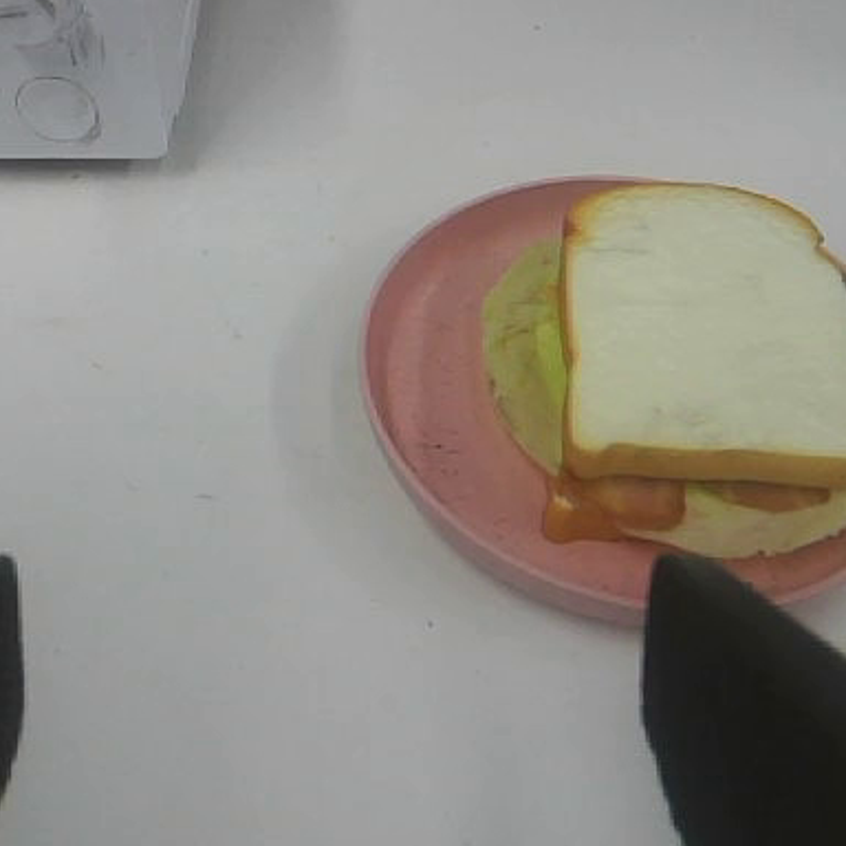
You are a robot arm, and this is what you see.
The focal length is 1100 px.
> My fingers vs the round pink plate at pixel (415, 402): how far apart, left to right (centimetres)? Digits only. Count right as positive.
3.9
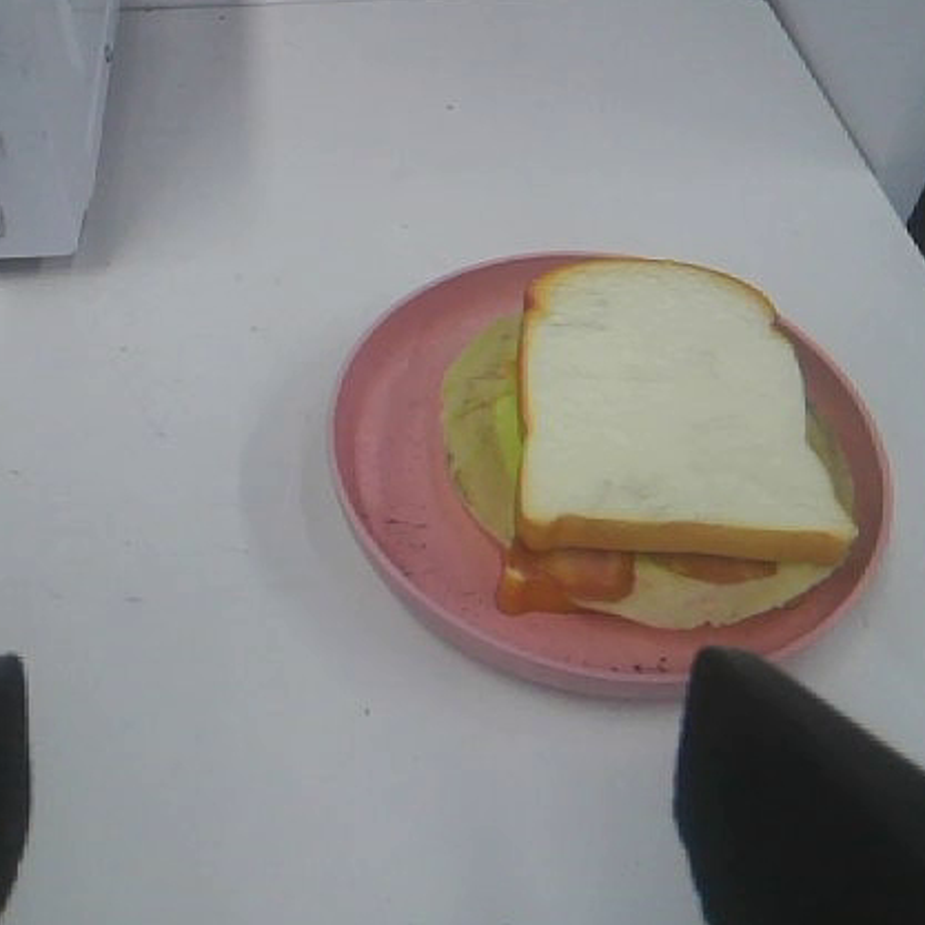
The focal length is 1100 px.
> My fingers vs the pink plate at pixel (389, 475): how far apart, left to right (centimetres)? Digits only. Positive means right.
2.1
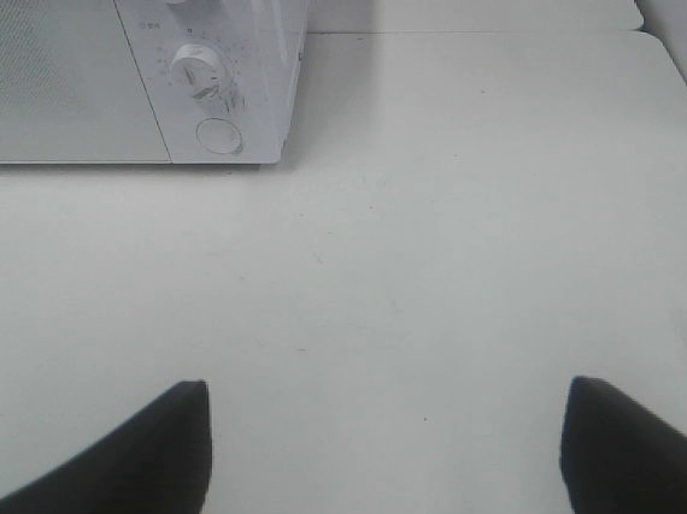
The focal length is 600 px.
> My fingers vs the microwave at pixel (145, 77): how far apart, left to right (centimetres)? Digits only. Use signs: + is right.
-17.3
